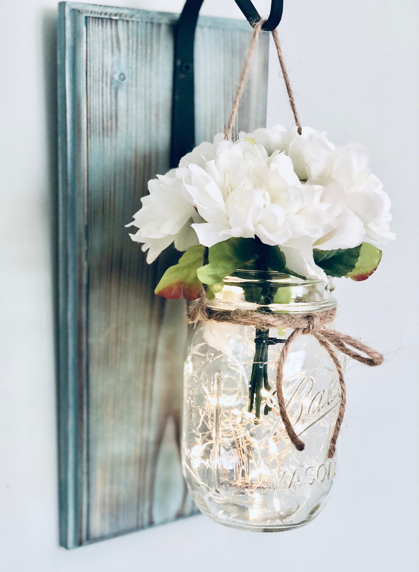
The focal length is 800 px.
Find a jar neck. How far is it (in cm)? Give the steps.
Position in the image: (271, 293)
Edge pixels: (208, 290), (335, 300)
Size in pixels = √((335 - 208)² + (300 - 290)²) = 127 px
Actual size ≈ 6.6 cm
Depth = focal length × actual size / size in pixels = 800 × 6.6 / 127 = 41.6 cm
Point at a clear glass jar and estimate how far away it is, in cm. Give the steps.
Position in the image: (257, 435)
Edge pixels: (255, 529), (262, 273)
Size in pixels = √((262 - 255)² + (529 - 273)²) = 256 px
Actual size ≈ 13.8 cm
Depth = focal length × actual size / size in pixels = 800 × 13.8 / 256 = 43.1 cm
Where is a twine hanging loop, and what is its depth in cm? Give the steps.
Position in the image: (244, 77)
Edge pixels: (227, 140), (265, 20)
Size in pixels = √((265 - 227)² + (140 - 20)²) = 126 px
Actual size ≈ 6.3 cm
Depth = focal length × actual size / size in pixels = 800 × 6.3 / 126 = 40.0 cm
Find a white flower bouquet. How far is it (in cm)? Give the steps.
Position in the image: (265, 219)
Edge pixels: (133, 239), (387, 196)
Size in pixels = √((387 - 133)² + (239 - 196)²) = 258 px
Actual size ≈ 12.5 cm
Depth = focal length × actual size / size in pixels = 800 × 12.5 / 258 = 38.8 cm
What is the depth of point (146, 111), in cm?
44.4
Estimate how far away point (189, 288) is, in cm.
41.6
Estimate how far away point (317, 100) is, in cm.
52.2
